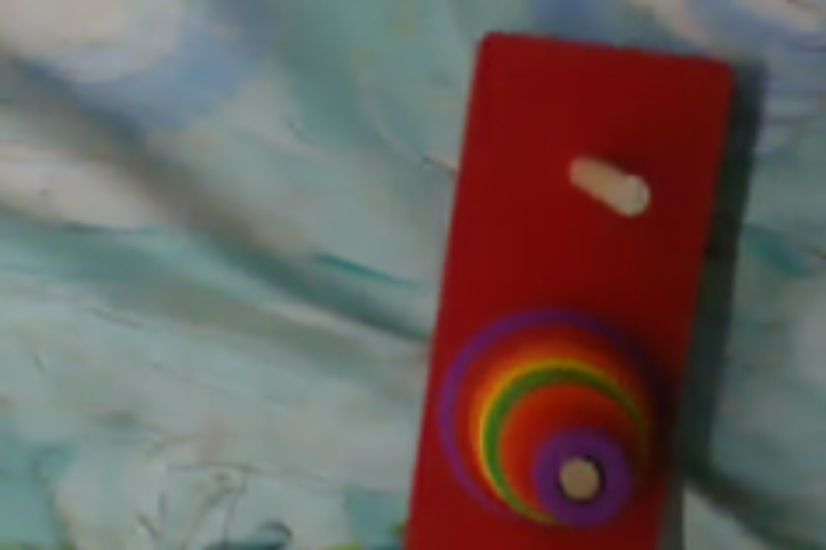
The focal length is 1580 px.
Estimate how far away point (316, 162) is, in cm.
38.9
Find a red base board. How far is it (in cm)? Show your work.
Position in the image: (631, 106)
Edges: (434, 342), (680, 382)
Apparent size = sqrt((680 - 434)**2 + (382 - 342)**2) = 249 px
True size ~ 5.7 cm
Depth = focal length * true size / apparent size = 1580 * 5.7 / 249 = 36.2 cm
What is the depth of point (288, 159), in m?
0.39
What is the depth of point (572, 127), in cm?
36.9
